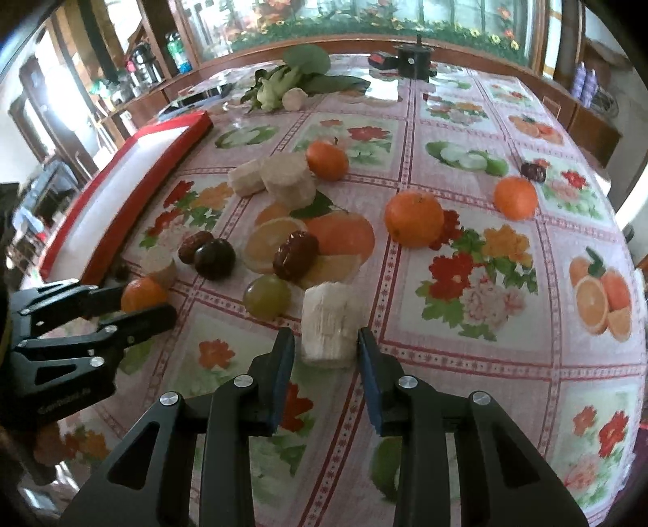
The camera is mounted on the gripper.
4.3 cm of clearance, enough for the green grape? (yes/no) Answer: yes
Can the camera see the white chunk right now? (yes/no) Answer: yes
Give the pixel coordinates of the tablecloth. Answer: [466, 337]
